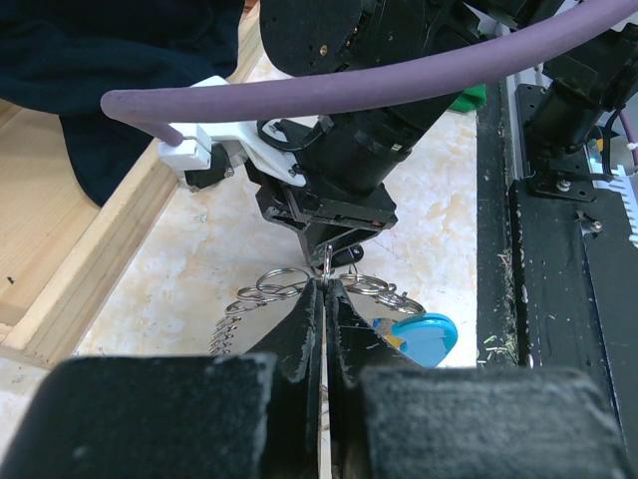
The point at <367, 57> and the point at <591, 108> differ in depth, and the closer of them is the point at <367, 57>.
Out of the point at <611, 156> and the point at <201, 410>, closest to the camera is the point at <201, 410>.
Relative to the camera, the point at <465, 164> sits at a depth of 17.2 inches.
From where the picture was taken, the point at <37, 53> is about 13.0 inches away.
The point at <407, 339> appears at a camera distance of 6.8 inches.
